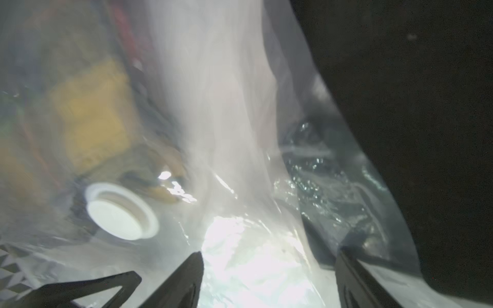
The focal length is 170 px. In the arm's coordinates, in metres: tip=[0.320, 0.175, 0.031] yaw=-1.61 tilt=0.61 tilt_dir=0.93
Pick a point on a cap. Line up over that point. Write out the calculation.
Cap: pixel (117, 216)
Spot straight below the gripper: (269, 235)
Error right in the picture ≈ -0.114 m
Error up in the picture ≈ -0.001 m
Picture right, in the arm's axes = (cos(yaw), sin(yaw)) = (cos(-1.61), sin(-1.61)) = (-0.039, -0.999)
Picture up, in the arm's axes = (-sin(yaw), cos(yaw)) = (0.999, -0.039)
Move = error right × picture right + error up × picture up = -0.114 × (-0.039, -0.999) + (-0.001) × (0.999, -0.039) = (0.003, 0.114) m
New position = tip + move = (0.320, 0.175) + (0.003, 0.114) = (0.323, 0.289) m
Length of the move = √(0.003² + 0.114²) = 0.114 m
Lined up before the move (within 0.02 m)? 0.114 ≥ 0.02, so no
